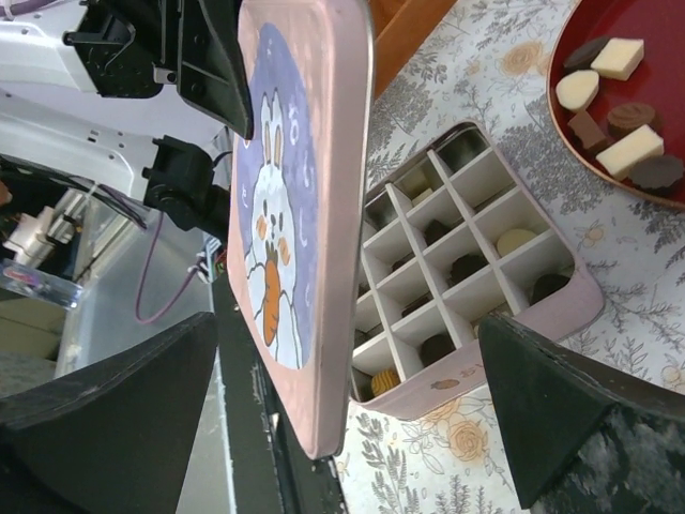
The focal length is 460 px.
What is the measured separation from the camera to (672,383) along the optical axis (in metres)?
0.255

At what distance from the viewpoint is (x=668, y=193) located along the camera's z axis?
285 millimetres

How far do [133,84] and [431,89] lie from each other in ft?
0.990

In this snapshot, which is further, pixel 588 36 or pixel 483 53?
pixel 483 53

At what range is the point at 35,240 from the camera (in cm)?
133.4

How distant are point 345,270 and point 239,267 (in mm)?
173

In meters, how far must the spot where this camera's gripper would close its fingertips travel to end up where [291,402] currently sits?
0.086

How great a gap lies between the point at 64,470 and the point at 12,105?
537 mm

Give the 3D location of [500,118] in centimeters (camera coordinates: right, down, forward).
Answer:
(14.6, -12.8, 42.7)

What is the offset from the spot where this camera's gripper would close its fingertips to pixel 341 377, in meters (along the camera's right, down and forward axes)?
(-0.002, 0.024, 0.021)

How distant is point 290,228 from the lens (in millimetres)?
203

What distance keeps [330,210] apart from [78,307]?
39.20 inches

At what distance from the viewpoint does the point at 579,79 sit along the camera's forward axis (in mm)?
360

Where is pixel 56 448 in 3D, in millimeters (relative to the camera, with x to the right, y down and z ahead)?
(-42, 28, 68)

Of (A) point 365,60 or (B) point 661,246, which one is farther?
(B) point 661,246

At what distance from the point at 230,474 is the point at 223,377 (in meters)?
0.110

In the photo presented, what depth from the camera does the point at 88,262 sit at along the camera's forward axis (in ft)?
3.458

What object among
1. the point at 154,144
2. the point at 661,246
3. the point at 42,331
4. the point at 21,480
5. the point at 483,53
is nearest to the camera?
the point at 21,480

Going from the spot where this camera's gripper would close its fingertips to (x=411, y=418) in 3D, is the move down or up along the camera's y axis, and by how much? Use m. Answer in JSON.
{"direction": "down", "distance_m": 0.102}

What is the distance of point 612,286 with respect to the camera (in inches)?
11.78

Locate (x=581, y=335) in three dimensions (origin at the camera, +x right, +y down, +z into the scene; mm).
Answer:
(157, 52, 299)

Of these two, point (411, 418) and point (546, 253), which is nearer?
point (546, 253)

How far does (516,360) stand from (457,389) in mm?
227

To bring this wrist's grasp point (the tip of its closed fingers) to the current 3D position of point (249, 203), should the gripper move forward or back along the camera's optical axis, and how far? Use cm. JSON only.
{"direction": "forward", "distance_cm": 12.9}

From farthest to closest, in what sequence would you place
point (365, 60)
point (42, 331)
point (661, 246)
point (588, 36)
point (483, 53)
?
point (42, 331)
point (483, 53)
point (588, 36)
point (661, 246)
point (365, 60)

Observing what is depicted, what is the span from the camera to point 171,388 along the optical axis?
4.34 inches

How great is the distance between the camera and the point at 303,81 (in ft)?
0.510
